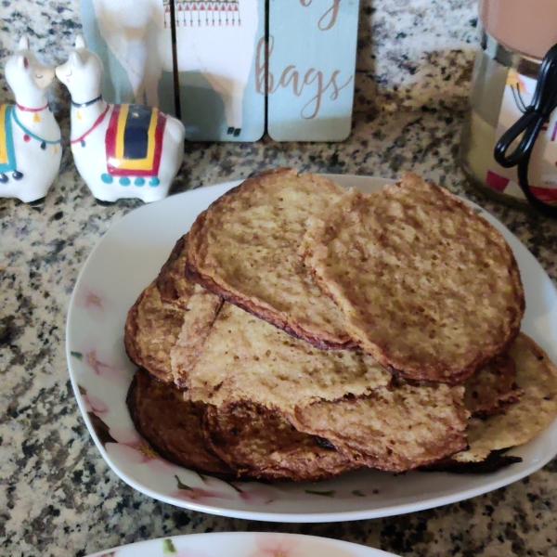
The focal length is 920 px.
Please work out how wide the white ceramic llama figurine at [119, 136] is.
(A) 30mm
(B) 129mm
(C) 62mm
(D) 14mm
(C) 62mm

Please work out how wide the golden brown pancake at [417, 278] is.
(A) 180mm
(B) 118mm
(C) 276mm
(B) 118mm

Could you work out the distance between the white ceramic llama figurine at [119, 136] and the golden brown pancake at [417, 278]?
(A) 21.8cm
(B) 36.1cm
(A) 21.8cm

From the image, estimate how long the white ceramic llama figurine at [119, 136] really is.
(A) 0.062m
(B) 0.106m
(B) 0.106m

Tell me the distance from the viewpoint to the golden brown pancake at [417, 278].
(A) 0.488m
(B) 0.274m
(A) 0.488m

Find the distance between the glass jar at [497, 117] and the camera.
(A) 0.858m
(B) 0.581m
(B) 0.581m

